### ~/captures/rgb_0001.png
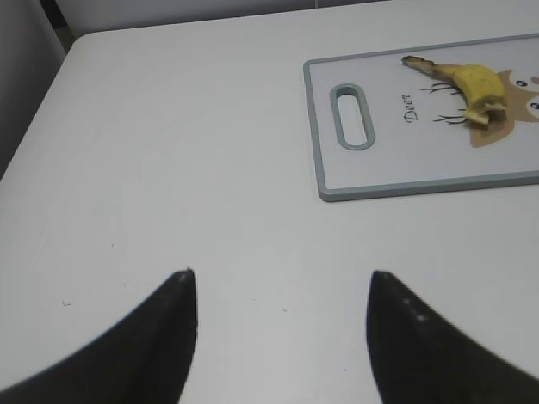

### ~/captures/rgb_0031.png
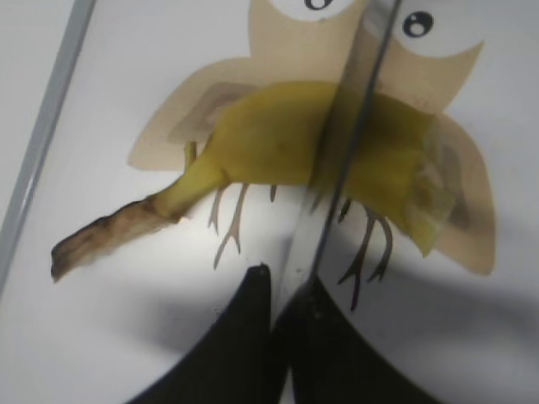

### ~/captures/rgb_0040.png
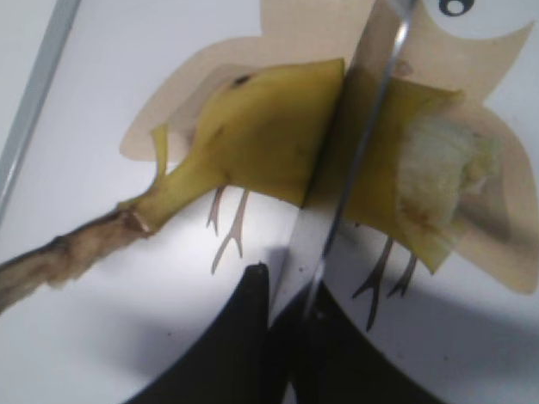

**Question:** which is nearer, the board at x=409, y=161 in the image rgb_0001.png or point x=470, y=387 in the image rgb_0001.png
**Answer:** point x=470, y=387 in the image rgb_0001.png

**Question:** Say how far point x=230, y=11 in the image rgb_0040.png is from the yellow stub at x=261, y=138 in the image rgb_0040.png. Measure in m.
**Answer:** 0.039 m

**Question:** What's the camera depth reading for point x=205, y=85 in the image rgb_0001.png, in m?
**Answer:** 0.559 m

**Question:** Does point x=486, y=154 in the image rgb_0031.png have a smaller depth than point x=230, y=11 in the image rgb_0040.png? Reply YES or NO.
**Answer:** NO

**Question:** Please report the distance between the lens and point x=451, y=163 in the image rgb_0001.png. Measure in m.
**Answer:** 0.422 m

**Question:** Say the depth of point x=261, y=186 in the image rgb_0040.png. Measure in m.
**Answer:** 0.120 m

